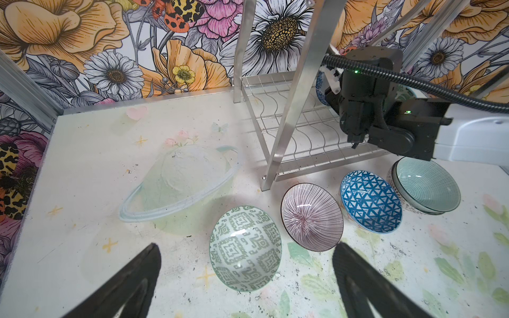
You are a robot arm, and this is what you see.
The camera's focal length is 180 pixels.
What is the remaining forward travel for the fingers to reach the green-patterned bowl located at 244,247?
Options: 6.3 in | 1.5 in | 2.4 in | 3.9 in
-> 6.3 in
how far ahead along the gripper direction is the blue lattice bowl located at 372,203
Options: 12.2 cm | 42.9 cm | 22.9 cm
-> 22.9 cm
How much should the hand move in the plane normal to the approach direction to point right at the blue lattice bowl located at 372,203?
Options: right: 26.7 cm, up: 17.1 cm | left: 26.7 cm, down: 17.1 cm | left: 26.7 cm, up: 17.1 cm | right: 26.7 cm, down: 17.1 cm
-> right: 26.7 cm, down: 17.1 cm
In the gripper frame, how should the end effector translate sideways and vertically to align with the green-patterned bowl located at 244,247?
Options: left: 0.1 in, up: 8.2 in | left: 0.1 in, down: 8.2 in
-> left: 0.1 in, down: 8.2 in
